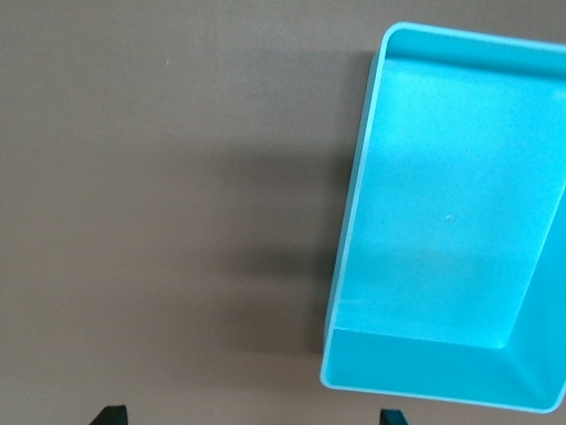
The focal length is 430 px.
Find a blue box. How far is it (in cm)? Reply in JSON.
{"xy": [490, 224], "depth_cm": 45.6}
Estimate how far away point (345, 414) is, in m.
0.55
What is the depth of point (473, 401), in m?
0.42
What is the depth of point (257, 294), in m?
0.49
